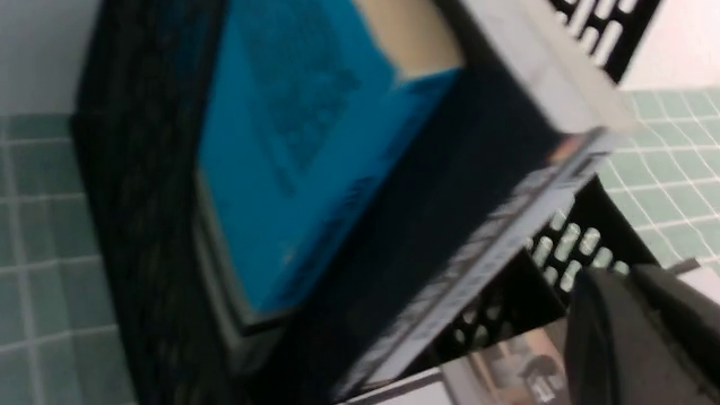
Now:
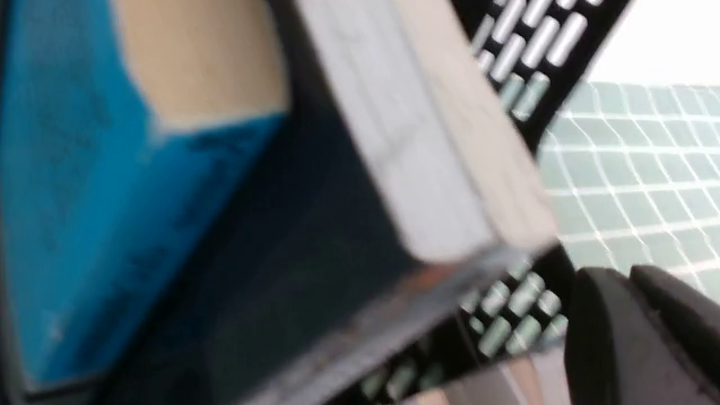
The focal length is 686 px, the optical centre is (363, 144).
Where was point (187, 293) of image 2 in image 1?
[377, 218]
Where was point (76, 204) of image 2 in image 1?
[306, 158]
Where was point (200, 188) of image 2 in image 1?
[405, 125]
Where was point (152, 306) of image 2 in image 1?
[349, 234]
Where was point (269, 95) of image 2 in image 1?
[452, 59]
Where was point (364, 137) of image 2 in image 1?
[517, 72]
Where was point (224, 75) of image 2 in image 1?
[423, 47]
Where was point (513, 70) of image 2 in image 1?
hidden
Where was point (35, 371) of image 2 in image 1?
[258, 301]
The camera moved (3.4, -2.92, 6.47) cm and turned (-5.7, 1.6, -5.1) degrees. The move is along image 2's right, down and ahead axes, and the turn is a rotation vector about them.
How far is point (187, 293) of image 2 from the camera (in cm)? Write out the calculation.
Match in image 1: (377, 218)
Lens distortion: small
Without the rotation = (377, 218) rotated by (5.7, -1.6, 5.1) degrees = (354, 150)
Shift in x = 354 - 187 = 167 px
Pixels from centre = 354 - 363 = -9 px
Depth = (focal length × move right - pixels from centre × move ahead) / shift = (686 × 3.4 - (-9) × 6.47) / 167 = (2332.4 - (-58.23)) / 167 = 2390.63 / 167 = 14.3 cm
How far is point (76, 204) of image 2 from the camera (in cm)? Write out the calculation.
Match in image 1: (306, 158)
Lens distortion: small
Without the rotation = (306, 158) rotated by (5.7, -1.6, 5.1) degrees = (288, 84)
Shift in x = 288 - 76 = 212 px
Pixels from centre = 288 - 363 = -75 px
Depth = (focal length × move right - pixels from centre × move ahead) / shift = (686 × 3.4 - (-75) × 6.47) / 212 = (2332.4 - (-485.25)) / 212 = 2817.65 / 212 = 13.3 cm
